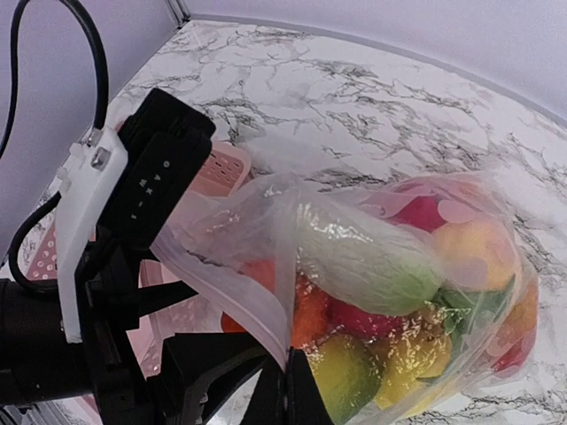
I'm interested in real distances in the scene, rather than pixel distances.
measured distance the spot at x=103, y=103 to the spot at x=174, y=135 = 4.2 centimeters
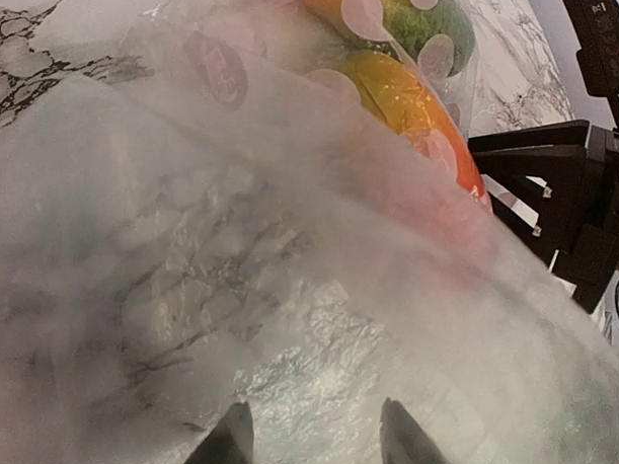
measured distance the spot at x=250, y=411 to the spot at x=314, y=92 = 13.5 centimeters
